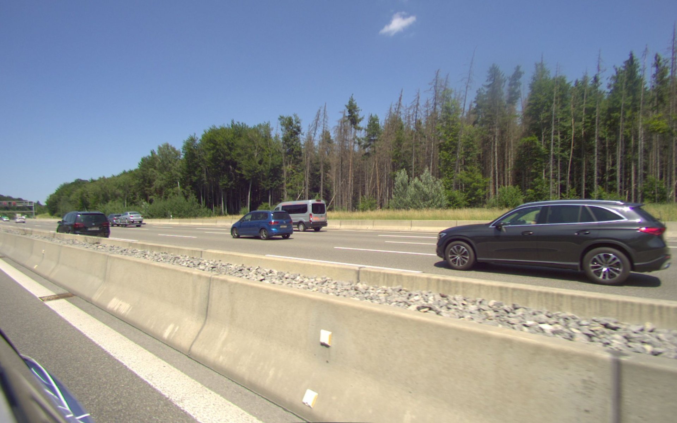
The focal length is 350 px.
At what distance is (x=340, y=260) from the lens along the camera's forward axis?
1072 cm

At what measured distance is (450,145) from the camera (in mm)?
53814

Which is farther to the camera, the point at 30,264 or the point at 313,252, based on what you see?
the point at 313,252

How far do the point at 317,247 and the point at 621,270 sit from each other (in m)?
10.4

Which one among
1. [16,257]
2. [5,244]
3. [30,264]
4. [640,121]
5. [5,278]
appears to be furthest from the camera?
[640,121]

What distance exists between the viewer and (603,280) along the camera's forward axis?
7168 millimetres

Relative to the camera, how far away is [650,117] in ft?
138

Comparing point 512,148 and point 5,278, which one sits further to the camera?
point 512,148

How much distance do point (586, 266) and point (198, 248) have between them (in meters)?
14.2

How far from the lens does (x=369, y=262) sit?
10.4m

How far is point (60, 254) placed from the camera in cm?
836

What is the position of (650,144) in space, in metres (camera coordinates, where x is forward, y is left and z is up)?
(53.90, -48.51, 9.81)

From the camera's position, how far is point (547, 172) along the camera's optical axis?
51815 millimetres

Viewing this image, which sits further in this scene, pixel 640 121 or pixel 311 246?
pixel 640 121

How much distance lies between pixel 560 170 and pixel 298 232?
5098 centimetres

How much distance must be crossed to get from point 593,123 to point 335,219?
50052 mm

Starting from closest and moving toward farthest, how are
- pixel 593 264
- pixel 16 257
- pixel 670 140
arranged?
pixel 593 264
pixel 16 257
pixel 670 140

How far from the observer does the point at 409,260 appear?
10.5 m

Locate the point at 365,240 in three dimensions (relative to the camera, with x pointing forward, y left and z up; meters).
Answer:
(19.32, -1.79, -1.59)

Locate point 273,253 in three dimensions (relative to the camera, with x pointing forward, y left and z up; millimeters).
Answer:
(13094, 2215, -1553)

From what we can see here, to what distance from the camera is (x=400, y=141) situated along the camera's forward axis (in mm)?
63396

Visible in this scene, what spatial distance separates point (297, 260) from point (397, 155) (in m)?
53.7

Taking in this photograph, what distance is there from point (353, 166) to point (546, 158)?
36358 millimetres
